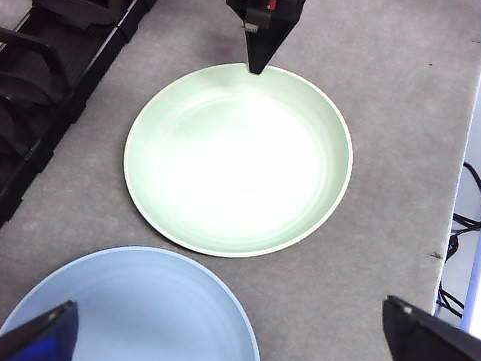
Planning a pinch grasp: is the green plate narrower than the 100 millimeters finger gap? True or false? False.
Find the depth of the green plate. I need it in mm. Approximately 423 millimeters.
